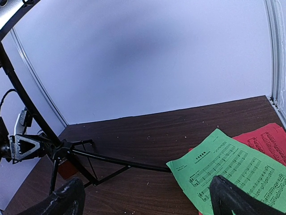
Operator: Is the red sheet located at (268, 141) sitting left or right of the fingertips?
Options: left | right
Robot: right
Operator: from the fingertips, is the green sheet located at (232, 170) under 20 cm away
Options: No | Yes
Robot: No
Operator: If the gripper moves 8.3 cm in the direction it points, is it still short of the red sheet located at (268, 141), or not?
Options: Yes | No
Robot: Yes
